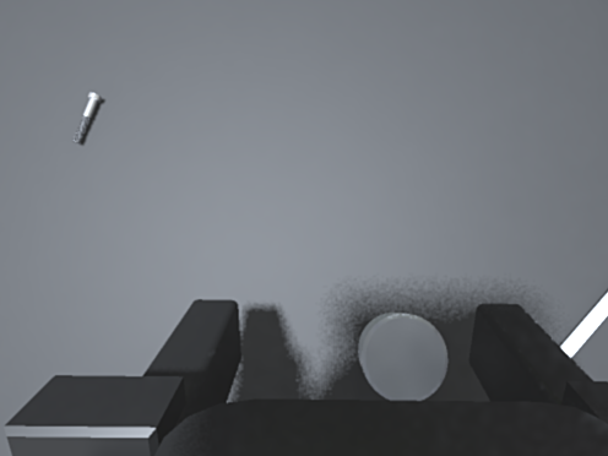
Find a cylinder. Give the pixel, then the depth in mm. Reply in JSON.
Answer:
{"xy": [402, 357], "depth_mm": 121}

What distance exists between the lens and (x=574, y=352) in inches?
5.22

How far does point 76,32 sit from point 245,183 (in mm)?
103

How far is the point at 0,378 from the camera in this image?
152 millimetres

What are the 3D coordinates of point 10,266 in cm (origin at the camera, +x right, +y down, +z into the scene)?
(-11.3, 1.5, 16.0)

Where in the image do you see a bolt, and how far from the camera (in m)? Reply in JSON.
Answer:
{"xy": [86, 117], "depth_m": 0.166}

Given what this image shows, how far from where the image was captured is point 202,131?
16.4 cm

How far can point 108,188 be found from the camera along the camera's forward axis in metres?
0.163

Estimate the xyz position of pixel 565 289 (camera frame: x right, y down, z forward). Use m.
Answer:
(0.098, 0.023, 0.141)

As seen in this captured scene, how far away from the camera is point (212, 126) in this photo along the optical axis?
164 millimetres

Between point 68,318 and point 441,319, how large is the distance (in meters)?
0.140

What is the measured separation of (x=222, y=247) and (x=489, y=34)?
142mm

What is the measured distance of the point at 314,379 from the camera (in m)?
0.142

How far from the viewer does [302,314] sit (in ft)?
0.482

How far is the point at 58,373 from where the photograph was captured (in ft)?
0.494
